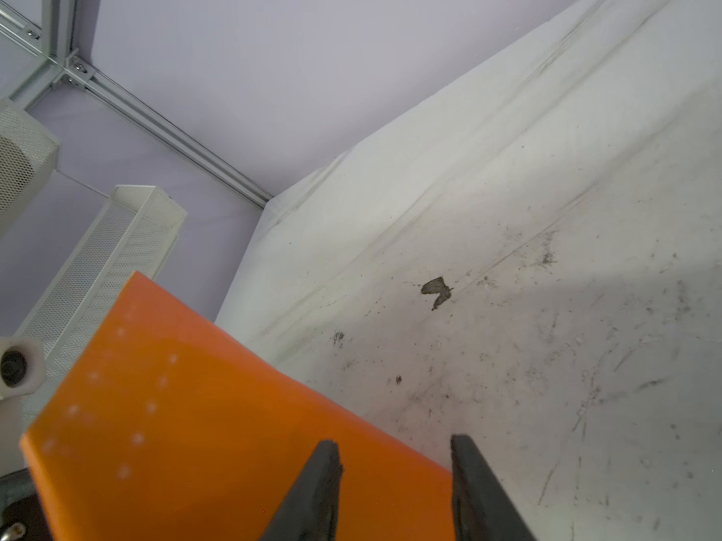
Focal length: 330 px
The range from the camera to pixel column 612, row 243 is 183 mm.
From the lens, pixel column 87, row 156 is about 609 mm away.
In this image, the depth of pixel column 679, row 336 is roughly 144 mm.
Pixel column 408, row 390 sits 248 mm from the camera.
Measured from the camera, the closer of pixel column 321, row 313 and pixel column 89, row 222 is pixel column 321, row 313.
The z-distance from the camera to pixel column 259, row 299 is 548 mm.
